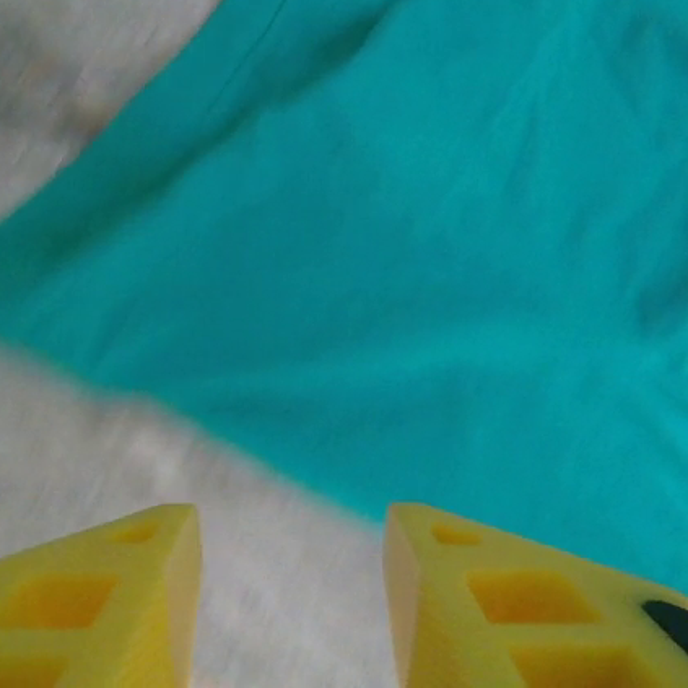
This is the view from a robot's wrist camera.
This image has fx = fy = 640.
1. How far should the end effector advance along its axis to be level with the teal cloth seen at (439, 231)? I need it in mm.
125
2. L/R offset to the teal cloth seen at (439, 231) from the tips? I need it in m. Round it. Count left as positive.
-0.05
